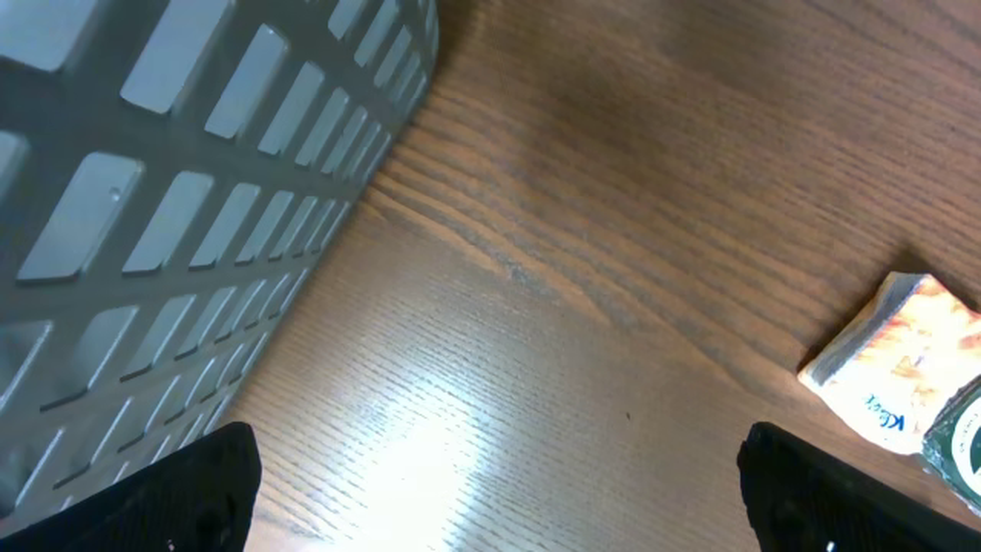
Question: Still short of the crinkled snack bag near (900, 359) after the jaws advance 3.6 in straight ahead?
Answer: Yes.

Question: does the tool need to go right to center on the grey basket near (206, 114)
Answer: No.

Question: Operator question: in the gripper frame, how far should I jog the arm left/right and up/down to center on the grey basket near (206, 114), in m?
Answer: Move the gripper 0.066 m to the left and 0.056 m up.

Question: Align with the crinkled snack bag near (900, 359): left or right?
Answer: Confirmed: right.

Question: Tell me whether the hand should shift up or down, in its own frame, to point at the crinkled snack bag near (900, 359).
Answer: Move the gripper down.

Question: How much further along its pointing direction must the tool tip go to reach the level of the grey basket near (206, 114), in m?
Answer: Approximately 0.049 m.

